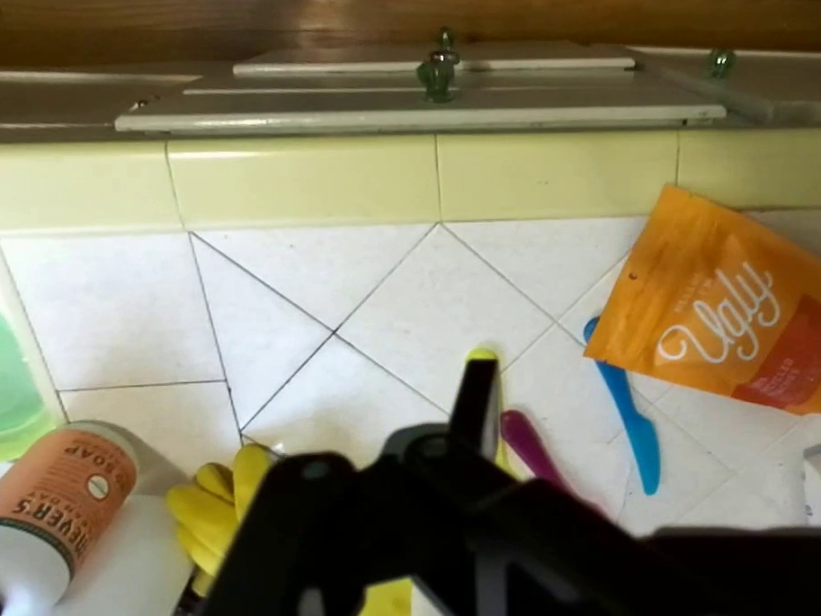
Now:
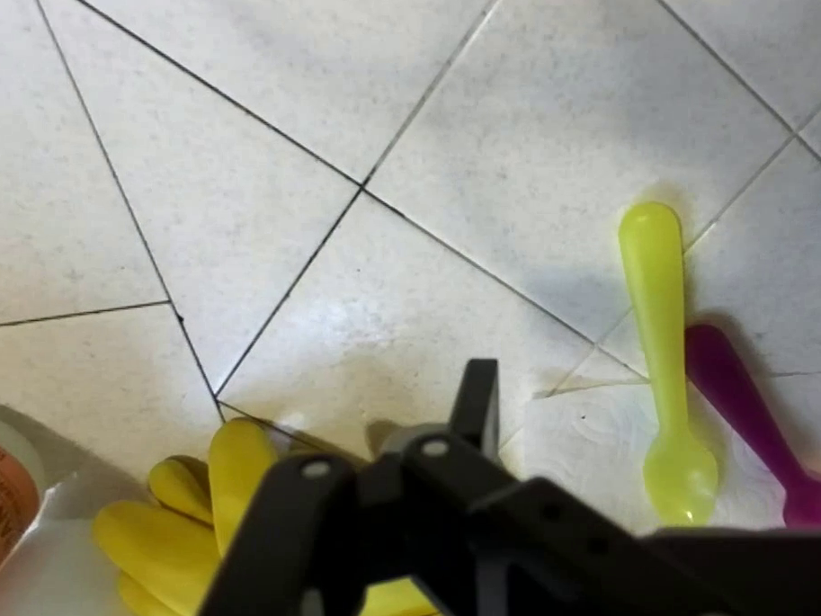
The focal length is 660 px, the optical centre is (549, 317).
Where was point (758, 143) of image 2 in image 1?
[537, 324]
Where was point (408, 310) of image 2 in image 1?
[352, 393]
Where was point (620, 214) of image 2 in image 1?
[467, 353]
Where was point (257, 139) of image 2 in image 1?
[284, 308]
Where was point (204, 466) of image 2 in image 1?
[228, 469]
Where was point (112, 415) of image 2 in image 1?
[182, 437]
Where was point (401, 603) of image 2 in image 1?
hidden
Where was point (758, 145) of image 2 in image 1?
[537, 325]
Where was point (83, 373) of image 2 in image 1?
[171, 414]
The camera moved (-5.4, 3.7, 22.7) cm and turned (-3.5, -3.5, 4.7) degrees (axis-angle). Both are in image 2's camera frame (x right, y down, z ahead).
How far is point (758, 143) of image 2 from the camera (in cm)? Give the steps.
In image 1: (537, 324)
Lens distortion: small
With the camera's turn undone = (537, 324) rotated by (3.5, 3.5, -4.7) degrees = (576, 283)
Disparity in x = 576 − 758 = -182 px
Pixels from centre = 576 − 549 = 27 px
Depth = (focal length × move right − pixels from centre × move ahead) / disparity = (660 × (-5.4) − 27 × 22.7) / (-182) = (-3564 − 612.9) / (-182) = -4176.9 / (-182) = 22.9 cm
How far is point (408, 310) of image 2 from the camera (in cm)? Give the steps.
In image 1: (352, 393)
Lens distortion: small
With the camera's turn undone = (352, 393) rotated by (3.5, 3.5, -4.7) degrees = (401, 365)
Disparity in y = 365 − 310 = 55 px
Pixels from centre = 365 − 317 = 48 px
Depth = (focal length × move down − pixels from centre × move ahead) / disparity = (660 × 3.7 − 48 × 22.7) / 55 = (2442 − 1089.6) / 55 = 1352.4 / 55 = 24.6 cm
